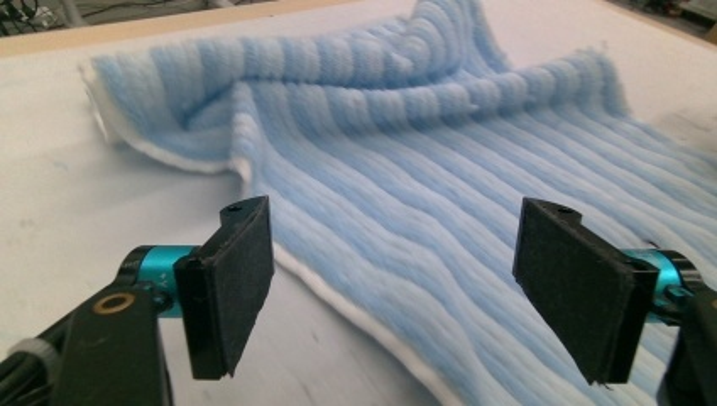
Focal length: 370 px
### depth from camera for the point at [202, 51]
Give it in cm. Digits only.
17.8

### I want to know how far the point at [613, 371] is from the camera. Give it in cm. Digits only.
6.9

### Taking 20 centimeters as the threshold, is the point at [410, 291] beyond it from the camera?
no

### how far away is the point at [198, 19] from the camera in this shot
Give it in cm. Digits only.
29.3

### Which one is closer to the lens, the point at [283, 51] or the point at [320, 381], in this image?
point at [320, 381]

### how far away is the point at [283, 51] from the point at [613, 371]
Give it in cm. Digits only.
18.5

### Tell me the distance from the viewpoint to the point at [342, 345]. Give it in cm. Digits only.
13.3

